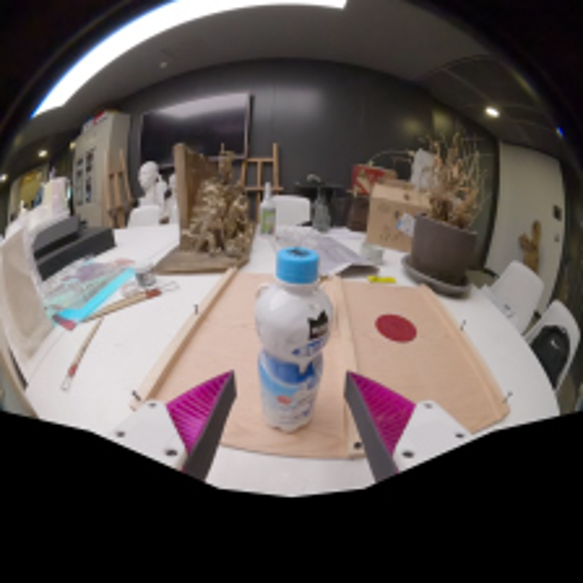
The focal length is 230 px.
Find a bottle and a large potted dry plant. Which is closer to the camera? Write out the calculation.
Bottle: at (295, 316), depth ≈ 15.4 cm
Large potted dry plant: at (443, 240), depth ≈ 52.8 cm
Compare the depths: 15.4 < 52.8
Answer: bottle
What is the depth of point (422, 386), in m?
0.290
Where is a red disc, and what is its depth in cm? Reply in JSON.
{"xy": [396, 329], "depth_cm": 42.3}
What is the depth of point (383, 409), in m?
0.100
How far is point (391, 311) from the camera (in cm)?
48.5
